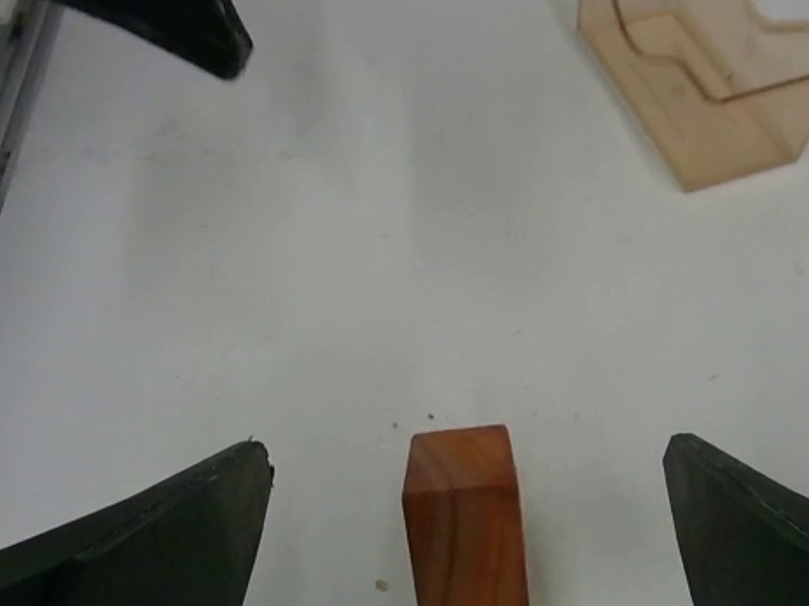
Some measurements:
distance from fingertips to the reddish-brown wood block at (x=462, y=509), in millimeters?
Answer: 34 millimeters
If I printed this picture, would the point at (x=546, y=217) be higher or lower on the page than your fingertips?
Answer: Higher
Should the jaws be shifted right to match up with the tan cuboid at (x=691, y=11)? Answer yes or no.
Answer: Yes
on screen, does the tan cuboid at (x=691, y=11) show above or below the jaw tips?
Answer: Above
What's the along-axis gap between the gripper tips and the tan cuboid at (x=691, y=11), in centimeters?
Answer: 36.9 centimeters
